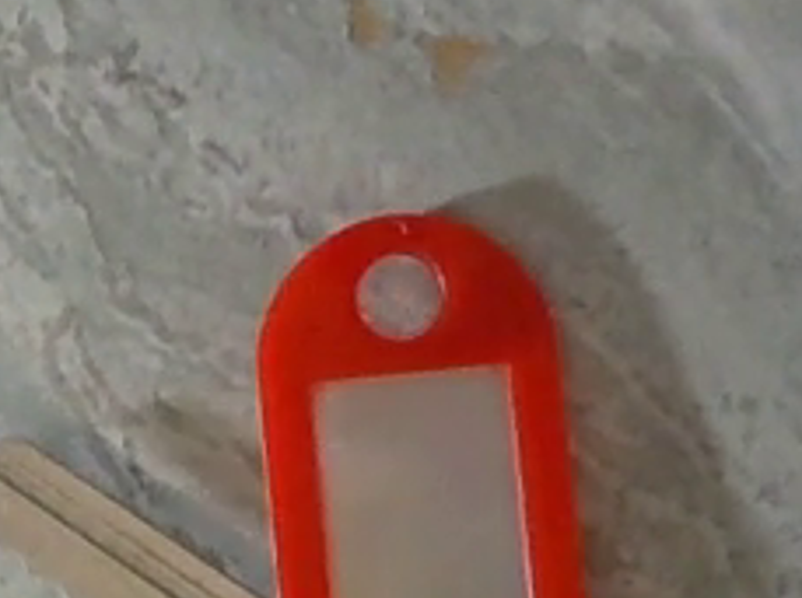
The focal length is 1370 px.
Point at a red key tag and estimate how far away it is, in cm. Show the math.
Pixel: (411, 382)
Edge pixels: (267, 485), (570, 456)
Apparent span = √((570 − 267)² + (485 − 456)²) = 304 px
Real span ≈ 2.2 cm
Depth = focal length × real span / apparent span = 1370 × 2.2 / 304 = 9.9 cm
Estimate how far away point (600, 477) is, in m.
0.100
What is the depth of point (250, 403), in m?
0.107
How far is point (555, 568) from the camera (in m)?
0.097
